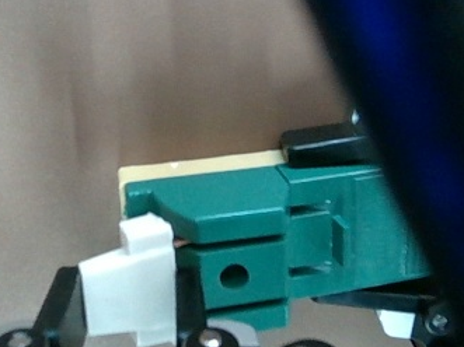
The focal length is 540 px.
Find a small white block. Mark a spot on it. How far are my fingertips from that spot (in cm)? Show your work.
Where the fingertips would meet: pixel (127, 302), depth ≈ 16.4 cm
Small white block: pixel (126, 281), depth ≈ 15.3 cm
Forward = object depth - fingertip depth = 15.3 - 16.4 = -1.1 cm
Right of the fingertips ≈ 0.1 cm
Down from the fingertips ≈ -1.0 cm
Distance = √(forward² + right² + down²) = √((-1.1)² + 0.1² + (-1.0)²) = 1.5 cm
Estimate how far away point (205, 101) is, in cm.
19.2
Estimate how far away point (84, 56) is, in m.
0.184
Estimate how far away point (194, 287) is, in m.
0.144
